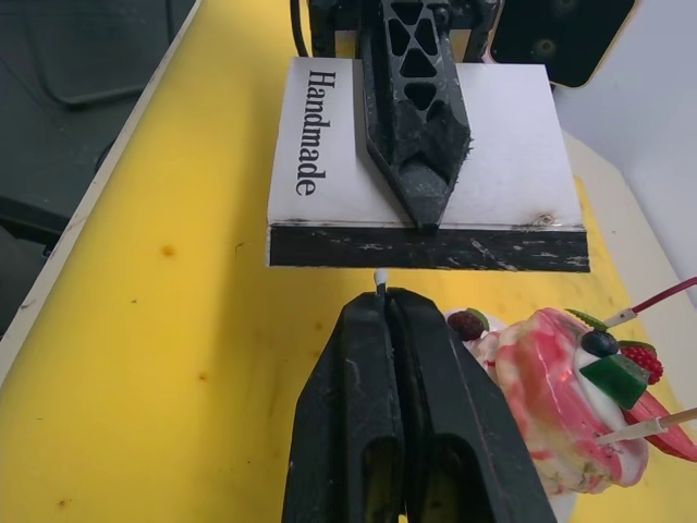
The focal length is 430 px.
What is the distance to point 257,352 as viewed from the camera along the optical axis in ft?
0.603

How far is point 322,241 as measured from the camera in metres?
0.111

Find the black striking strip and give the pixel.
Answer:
(426, 247)

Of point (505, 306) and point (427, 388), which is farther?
point (505, 306)

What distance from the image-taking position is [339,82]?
134 millimetres

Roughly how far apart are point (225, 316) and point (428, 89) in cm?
12.4

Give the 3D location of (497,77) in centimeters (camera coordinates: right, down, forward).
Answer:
(4.7, -5.7, 13.2)

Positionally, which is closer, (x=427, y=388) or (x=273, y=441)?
(x=427, y=388)

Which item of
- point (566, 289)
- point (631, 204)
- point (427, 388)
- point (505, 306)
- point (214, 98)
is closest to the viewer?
point (427, 388)

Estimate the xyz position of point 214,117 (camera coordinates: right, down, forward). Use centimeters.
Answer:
(-7.8, -8.3, 24.9)

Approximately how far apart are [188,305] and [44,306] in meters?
0.050

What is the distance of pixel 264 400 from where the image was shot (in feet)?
0.571

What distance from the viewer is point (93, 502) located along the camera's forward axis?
12.8 centimetres

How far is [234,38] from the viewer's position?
30.5cm

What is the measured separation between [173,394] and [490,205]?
12.9cm

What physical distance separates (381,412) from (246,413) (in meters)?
0.122

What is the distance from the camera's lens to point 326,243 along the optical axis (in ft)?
0.365

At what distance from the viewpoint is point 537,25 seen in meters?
0.156
